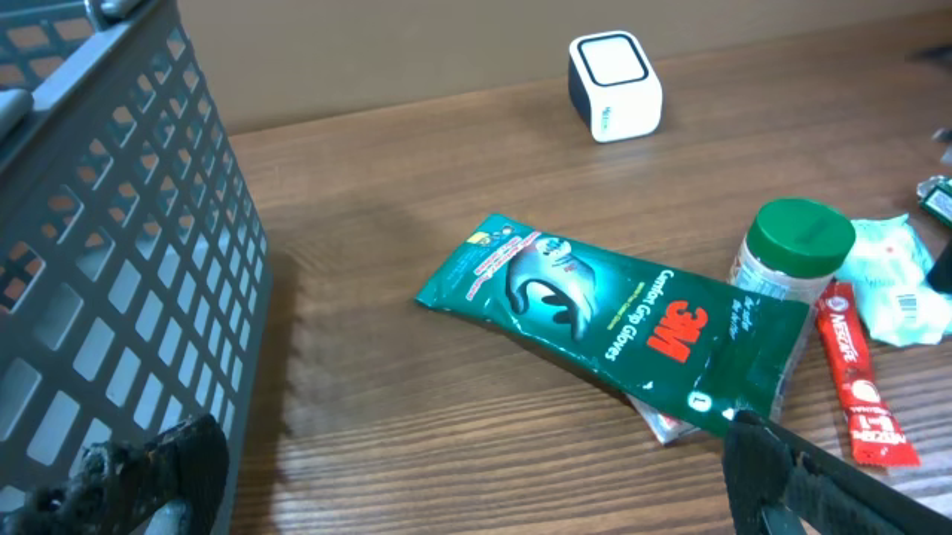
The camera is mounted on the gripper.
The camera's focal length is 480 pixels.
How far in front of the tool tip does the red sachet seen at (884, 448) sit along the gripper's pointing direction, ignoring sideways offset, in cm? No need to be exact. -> The red sachet seen at (884, 448) is 16 centimetres ahead.
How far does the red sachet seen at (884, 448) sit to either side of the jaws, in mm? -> Approximately 265 millimetres right.
